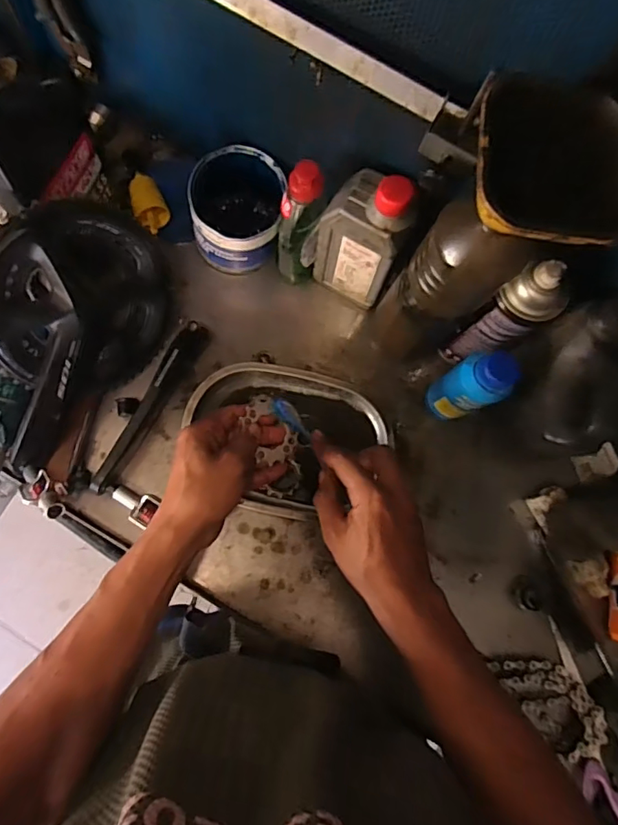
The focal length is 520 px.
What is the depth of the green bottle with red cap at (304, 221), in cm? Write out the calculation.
Edges: (313, 160), (287, 279)
Physical size ≈ 12.7 cm
Size in pixels = sqrt((313 - 287)^2 + (279 - 160)^2) = 122 px
Distance from the camera = focal length * physical size / size in pixels = 520 * 12.7 / 122 = 54.1 cm
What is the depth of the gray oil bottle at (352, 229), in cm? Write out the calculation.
Edges: (396, 174), (337, 294)
Physical size ≈ 13.6 cm
Size in pixels = sqrt((396 - 337)^2 + (294 - 174)^2) = 134 px
Distance from the camera = focal length * physical size / size in pixels = 520 * 13.6 / 134 = 52.8 cm
